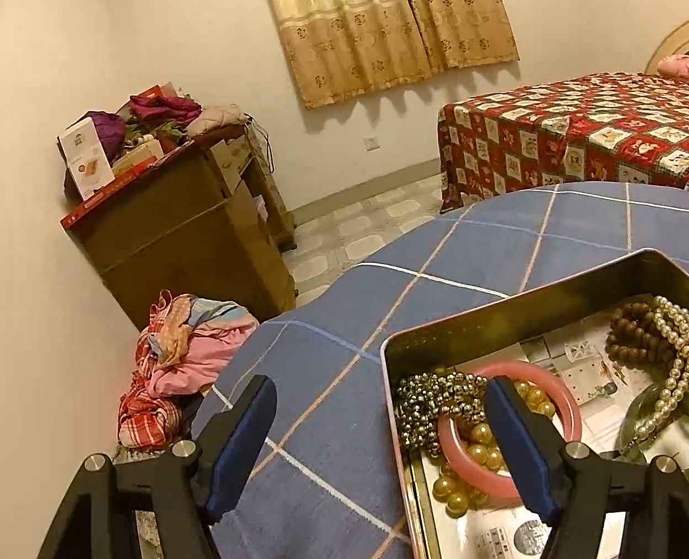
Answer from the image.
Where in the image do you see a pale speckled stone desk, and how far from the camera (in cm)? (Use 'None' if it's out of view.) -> None
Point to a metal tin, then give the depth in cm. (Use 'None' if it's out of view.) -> [486, 321], 18.5 cm
